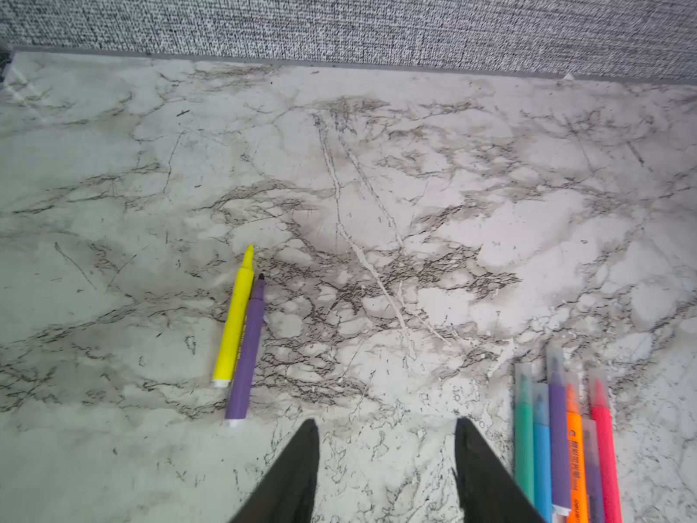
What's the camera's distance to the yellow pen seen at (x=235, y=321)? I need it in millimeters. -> It's about 269 mm away.
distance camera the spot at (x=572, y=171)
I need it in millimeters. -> Approximately 375 mm.
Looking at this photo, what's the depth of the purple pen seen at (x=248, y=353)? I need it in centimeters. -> 25.9 cm, roughly.
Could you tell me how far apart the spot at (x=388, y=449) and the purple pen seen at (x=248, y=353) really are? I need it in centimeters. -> Best guess: 14.3 cm.
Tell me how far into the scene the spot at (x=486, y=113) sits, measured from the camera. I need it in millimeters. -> Close to 406 mm.
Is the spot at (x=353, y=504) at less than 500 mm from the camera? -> Yes
